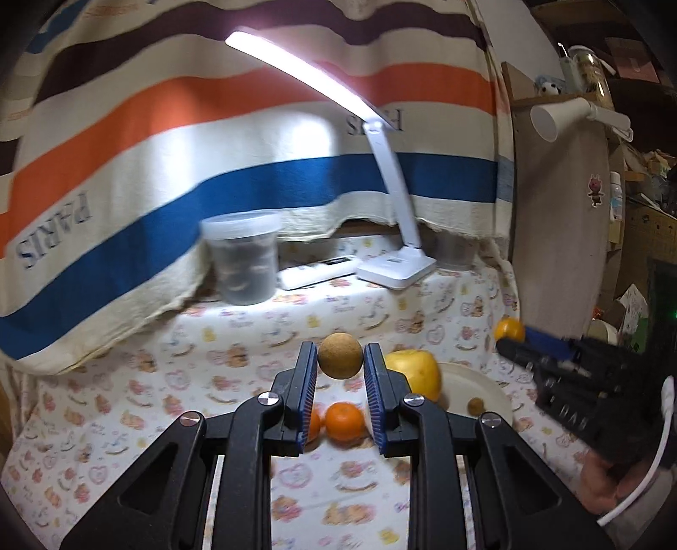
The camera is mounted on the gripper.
The point at <331, 80> is less than 100 millimeters from camera, true?
A. Yes
B. No
Answer: B
The point at <145, 246> is less than 400 millimeters from camera, true?
A. Yes
B. No
Answer: A
The point at <164, 160> is less than 400 millimeters from camera, true?
A. Yes
B. No
Answer: A
